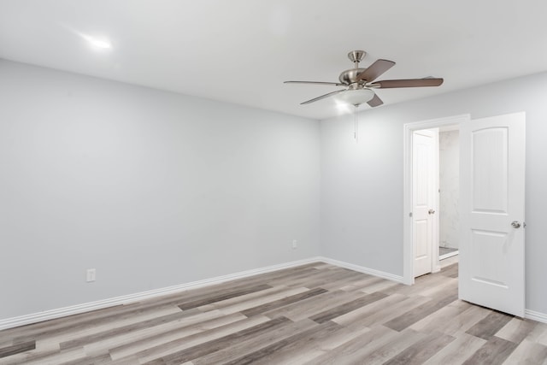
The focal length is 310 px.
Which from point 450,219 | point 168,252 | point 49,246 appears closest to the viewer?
point 49,246

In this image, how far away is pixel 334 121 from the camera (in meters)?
5.28

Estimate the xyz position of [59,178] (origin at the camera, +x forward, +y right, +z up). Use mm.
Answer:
(3148, -2199, 44)

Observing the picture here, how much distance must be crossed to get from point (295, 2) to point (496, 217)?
3.07 m

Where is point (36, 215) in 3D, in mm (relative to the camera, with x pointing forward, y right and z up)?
(3035, -2349, -330)

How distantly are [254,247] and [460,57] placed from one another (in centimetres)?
346

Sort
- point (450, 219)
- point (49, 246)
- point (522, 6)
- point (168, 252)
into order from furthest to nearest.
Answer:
point (450, 219) → point (168, 252) → point (49, 246) → point (522, 6)

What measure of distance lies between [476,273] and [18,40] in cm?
502

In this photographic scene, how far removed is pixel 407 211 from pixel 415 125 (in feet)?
3.87

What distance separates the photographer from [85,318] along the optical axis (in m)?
3.10

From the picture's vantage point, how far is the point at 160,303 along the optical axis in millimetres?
3508

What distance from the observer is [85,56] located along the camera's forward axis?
2828 mm

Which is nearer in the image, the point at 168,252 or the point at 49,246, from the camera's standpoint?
the point at 49,246

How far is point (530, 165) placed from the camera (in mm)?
3174

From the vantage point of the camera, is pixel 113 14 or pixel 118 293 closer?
pixel 113 14

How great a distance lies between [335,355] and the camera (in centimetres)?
246

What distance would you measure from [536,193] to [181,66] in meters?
3.83

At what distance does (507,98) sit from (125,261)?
182 inches

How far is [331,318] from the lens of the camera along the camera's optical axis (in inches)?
123

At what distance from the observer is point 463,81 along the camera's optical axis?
3.43 metres

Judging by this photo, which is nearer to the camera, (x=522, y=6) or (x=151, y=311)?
(x=522, y=6)

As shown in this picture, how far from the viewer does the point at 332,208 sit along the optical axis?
5301 millimetres

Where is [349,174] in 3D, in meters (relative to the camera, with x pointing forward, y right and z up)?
(5.01, 1.25, 0.13)
